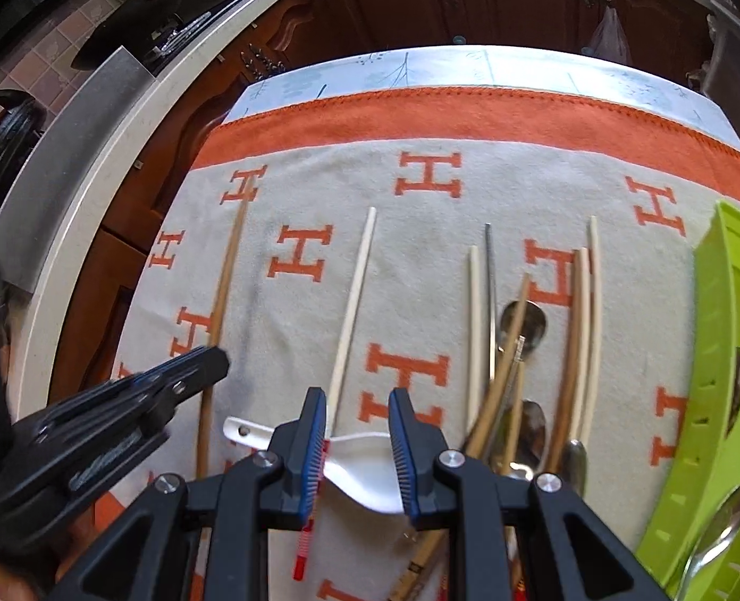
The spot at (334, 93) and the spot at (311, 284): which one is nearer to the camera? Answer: spot at (311, 284)
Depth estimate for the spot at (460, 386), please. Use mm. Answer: 163
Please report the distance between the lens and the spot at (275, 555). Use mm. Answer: 153
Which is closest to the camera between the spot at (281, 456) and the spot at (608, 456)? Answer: spot at (281, 456)
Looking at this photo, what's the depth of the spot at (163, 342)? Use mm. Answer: 242
